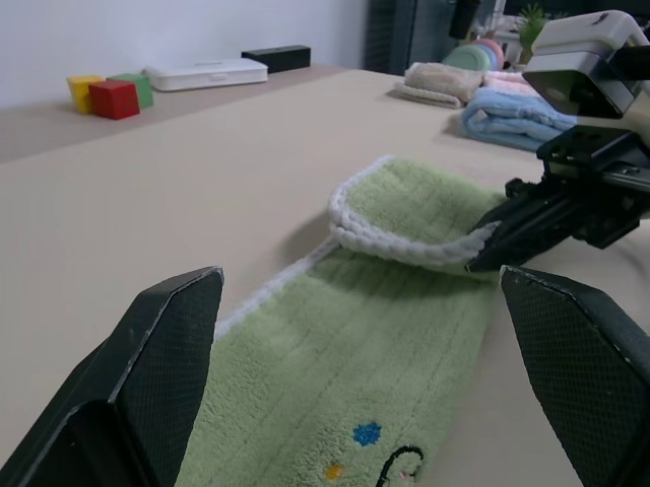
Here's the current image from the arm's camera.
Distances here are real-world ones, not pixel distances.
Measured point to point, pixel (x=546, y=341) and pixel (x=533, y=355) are 0.7 cm apart.
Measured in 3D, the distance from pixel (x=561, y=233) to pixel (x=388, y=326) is 10.5 cm.
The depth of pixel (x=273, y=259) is 25.4 cm.
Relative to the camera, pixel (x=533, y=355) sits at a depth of 8.8 cm.
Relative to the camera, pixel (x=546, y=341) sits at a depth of 8.2 cm.
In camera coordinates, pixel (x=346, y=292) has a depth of 22.2 cm.
